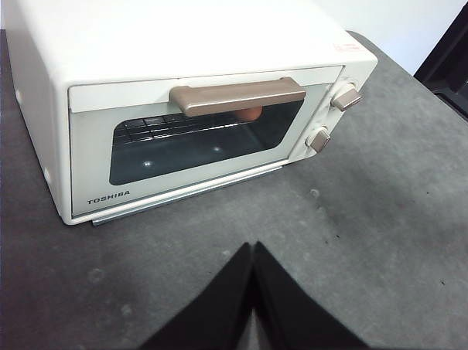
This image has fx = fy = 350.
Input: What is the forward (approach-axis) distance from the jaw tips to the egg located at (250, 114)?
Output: Close to 0.300 meters.
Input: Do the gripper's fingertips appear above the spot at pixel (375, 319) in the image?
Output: Yes.
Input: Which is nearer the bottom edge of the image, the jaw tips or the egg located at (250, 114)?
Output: The jaw tips are nearer the bottom of the image than the egg located at (250, 114).
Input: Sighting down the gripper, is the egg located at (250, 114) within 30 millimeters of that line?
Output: Yes.
